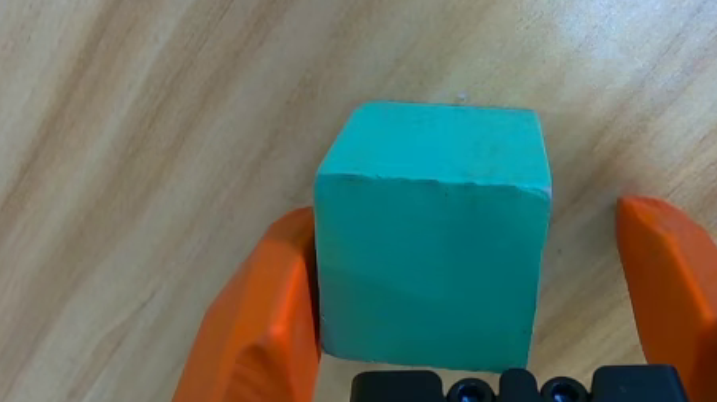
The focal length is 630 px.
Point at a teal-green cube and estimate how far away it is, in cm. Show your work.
Position in the image: (433, 194)
Edges: (317, 229), (544, 242)
Size in pixels = √((544 - 317)² + (242 - 229)²) = 227 px
Real size ≈ 3.8 cm
Depth = focal length · real size / size in pixels = 630 · 3.8 / 227 = 10.5 cm
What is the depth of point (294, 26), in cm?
13.6
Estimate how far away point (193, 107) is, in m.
0.15
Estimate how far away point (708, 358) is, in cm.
10.2
